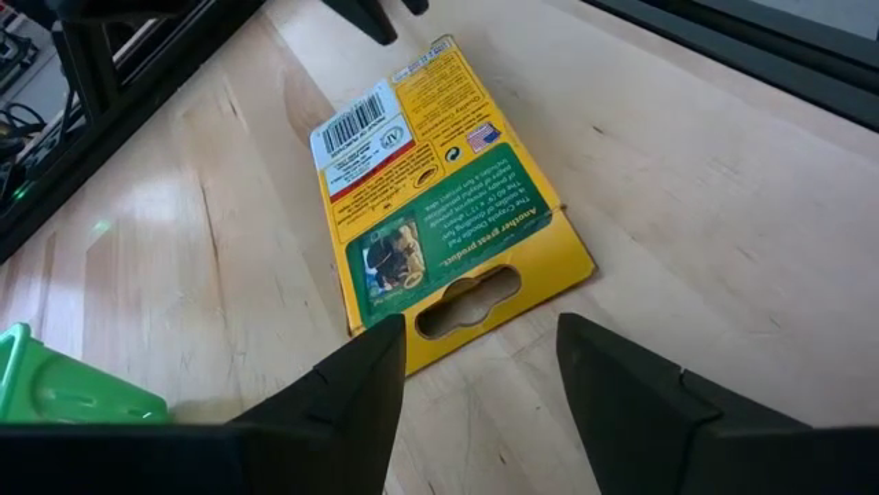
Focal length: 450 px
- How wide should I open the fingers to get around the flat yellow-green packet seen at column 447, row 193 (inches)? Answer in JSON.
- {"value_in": 3}
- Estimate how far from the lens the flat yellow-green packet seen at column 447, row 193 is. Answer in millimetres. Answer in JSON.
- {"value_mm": 141}
